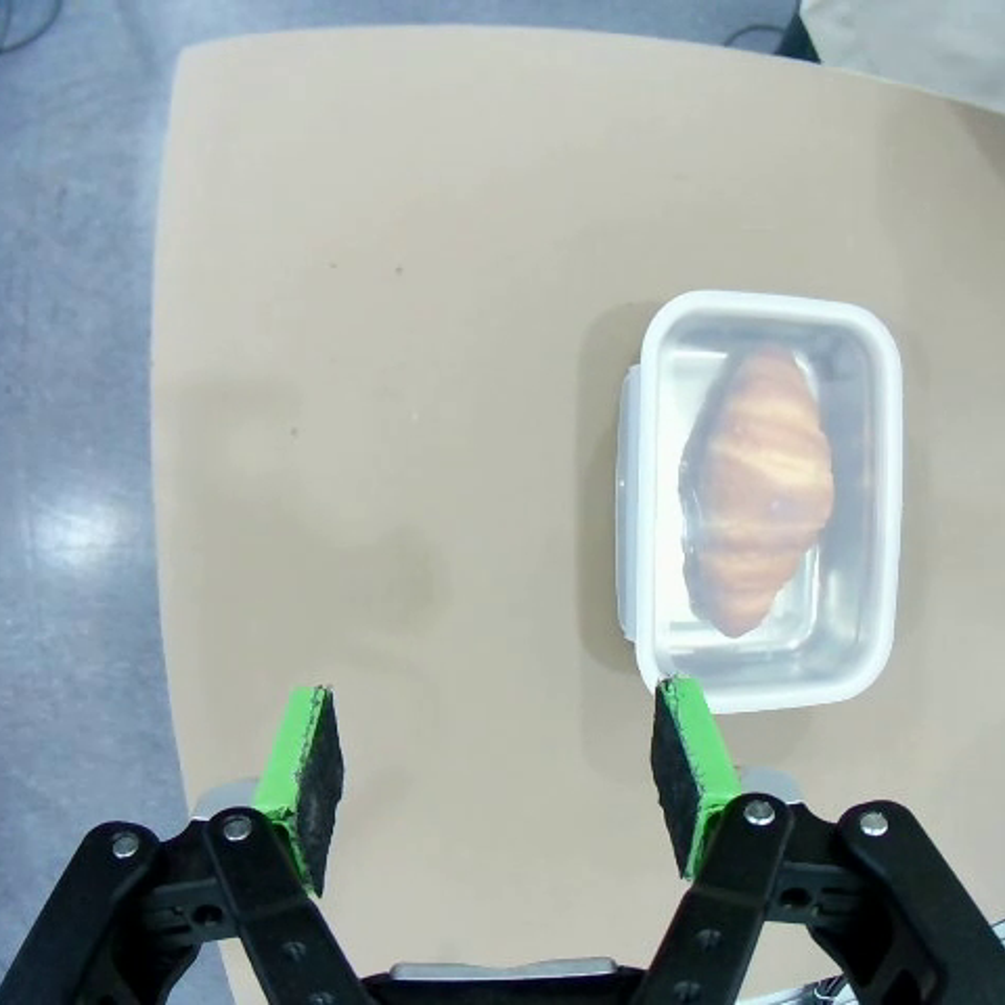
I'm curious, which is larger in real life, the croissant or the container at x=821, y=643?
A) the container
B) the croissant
A
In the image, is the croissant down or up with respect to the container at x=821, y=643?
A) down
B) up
B
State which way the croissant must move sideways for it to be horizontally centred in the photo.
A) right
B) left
B
